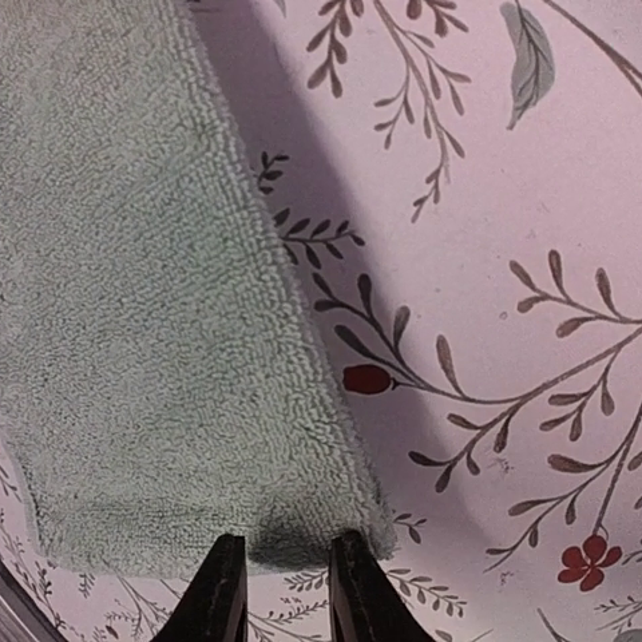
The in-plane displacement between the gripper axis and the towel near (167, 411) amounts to 3.1 cm left and 1.6 cm up.
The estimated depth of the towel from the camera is 11.4 cm.
